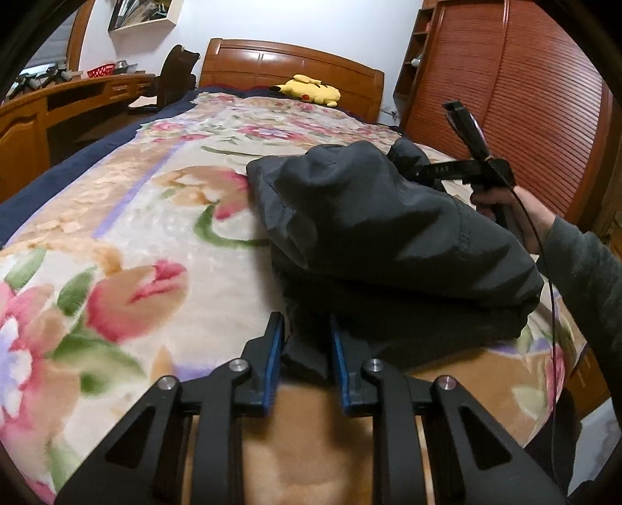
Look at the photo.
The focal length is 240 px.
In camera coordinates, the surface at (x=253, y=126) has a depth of 63.9 centimetres.
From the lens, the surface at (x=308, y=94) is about 134.1 centimetres away.
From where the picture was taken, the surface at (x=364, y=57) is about 144.7 centimetres away.
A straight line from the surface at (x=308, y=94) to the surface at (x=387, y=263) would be 166.4 centimetres long.
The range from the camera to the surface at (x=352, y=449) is 8.3 centimetres.
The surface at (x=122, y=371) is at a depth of 8.6 centimetres.
